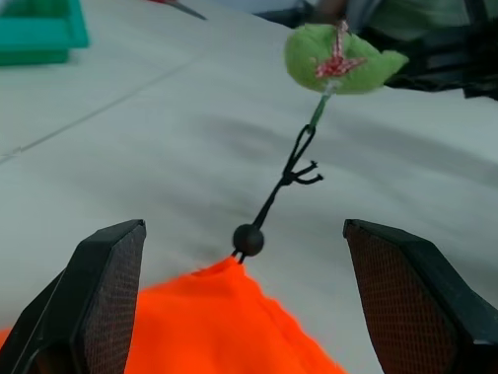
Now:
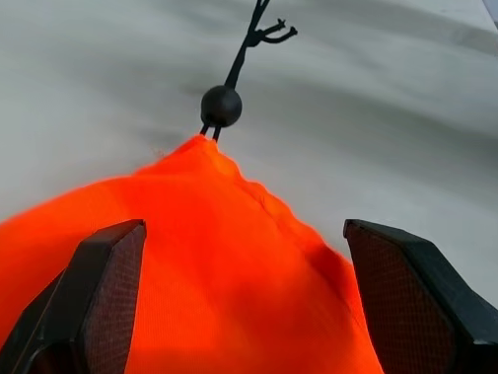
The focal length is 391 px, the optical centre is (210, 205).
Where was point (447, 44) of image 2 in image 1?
[473, 182]
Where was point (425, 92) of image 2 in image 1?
[444, 228]
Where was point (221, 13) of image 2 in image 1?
[263, 145]
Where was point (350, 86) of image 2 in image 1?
[370, 218]
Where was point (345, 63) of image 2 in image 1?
[369, 196]
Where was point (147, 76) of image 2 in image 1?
[192, 198]
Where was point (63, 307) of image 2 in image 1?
on the gripper
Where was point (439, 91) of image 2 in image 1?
[458, 228]
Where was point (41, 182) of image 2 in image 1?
hidden
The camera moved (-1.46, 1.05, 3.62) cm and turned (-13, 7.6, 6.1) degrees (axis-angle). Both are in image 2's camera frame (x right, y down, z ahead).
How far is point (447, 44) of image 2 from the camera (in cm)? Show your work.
Same point in image 1: (473, 182)
Lens distortion: too large to triangulate
Depth ≈ 31.0 cm
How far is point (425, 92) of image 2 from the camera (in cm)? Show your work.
Same point in image 1: (444, 228)
Lens distortion: small
Corrected for the turn = (444, 228) rotated by (13, -7.6, -6.1) degrees = (378, 119)
Parallax in x = 378 - 425 = -47 px
Pixels from centre = 378 - 210 = 168 px
Depth = (focal length × move right - pixels from centre × move ahead) / parallax = (391 × (-1.46) - 168 × 3.62) / (-47) = (-570.86 - 608.16) / (-47) = -1179.02 / (-47) = 25.1 cm
